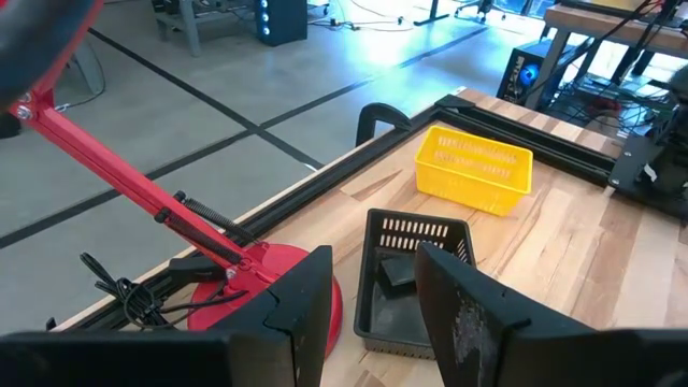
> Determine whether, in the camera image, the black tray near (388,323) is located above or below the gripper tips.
In the camera image, the black tray near (388,323) is below the gripper tips.
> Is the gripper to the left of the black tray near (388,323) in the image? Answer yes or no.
yes
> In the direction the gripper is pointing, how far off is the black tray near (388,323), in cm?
That'd be 18.7 cm.
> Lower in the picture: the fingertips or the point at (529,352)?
The point at (529,352) is lower in the picture.
